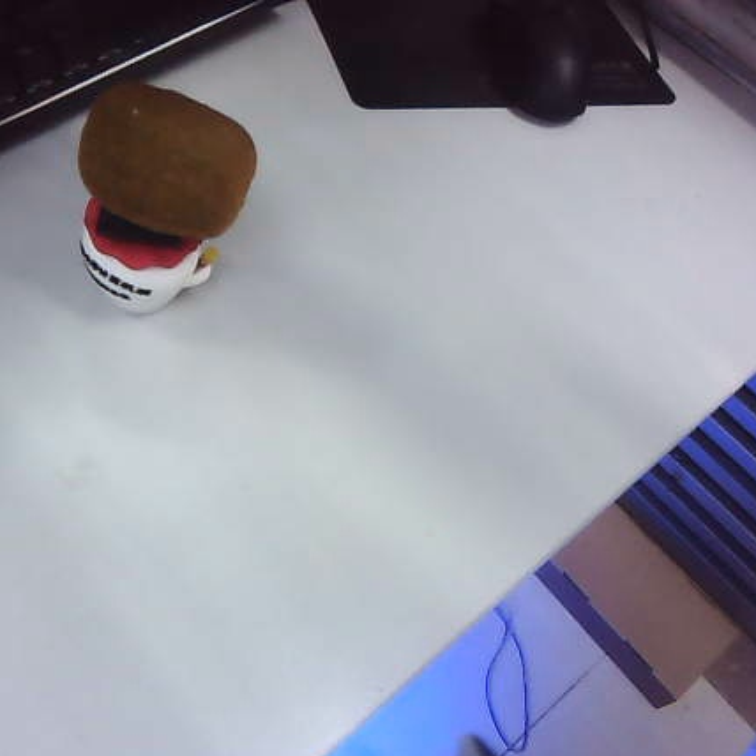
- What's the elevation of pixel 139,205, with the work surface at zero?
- It's 7.8 centimeters up.
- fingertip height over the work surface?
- The drop is 20.4 centimeters.
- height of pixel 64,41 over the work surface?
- Its height is 3.8 centimeters.
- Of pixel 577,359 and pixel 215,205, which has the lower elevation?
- It's pixel 577,359.
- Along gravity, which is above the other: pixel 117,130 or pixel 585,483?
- It's pixel 117,130.
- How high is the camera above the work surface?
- The camera is at 30.4 centimeters.
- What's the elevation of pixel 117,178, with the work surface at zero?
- It's 8.5 centimeters up.
